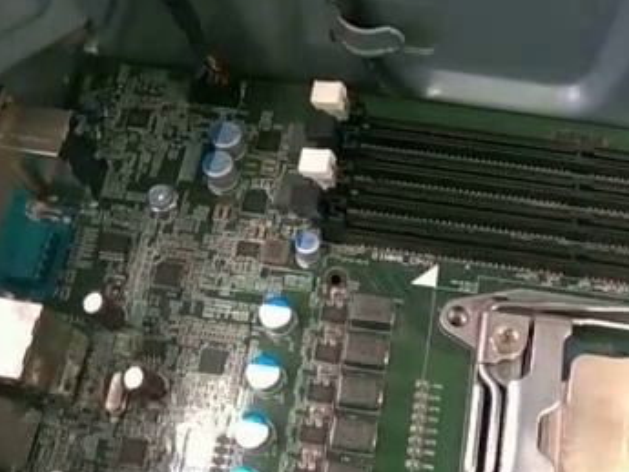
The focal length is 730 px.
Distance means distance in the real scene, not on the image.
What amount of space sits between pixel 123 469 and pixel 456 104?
13.1 centimetres

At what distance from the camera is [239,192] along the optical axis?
0.653 ft

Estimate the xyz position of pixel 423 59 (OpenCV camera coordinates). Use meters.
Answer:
(0.030, -0.048, 0.199)

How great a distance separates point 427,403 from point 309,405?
0.094ft

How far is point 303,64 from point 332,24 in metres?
0.019

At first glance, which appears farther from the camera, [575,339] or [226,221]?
[226,221]

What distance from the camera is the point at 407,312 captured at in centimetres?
18.2

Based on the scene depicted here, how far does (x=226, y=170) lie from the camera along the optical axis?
0.631ft

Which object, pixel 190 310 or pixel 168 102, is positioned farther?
pixel 168 102

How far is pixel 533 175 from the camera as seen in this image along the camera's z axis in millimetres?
191

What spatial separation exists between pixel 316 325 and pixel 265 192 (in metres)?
0.039

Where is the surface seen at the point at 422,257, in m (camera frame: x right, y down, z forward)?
(0.028, 0.006, 0.187)

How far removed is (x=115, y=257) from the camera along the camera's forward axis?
0.636 feet

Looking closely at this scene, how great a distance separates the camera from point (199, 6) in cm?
18.9

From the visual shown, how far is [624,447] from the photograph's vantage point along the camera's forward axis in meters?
0.157

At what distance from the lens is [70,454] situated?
175 millimetres

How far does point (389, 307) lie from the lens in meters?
0.175

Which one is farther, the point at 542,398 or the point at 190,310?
the point at 190,310

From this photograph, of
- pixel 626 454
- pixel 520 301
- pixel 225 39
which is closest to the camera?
pixel 626 454

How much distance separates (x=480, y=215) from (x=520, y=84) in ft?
0.135

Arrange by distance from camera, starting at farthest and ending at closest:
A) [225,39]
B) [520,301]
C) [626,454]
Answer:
[225,39]
[520,301]
[626,454]

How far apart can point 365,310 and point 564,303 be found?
1.97 inches

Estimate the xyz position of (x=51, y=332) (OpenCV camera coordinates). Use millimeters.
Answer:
(-57, 22, 165)
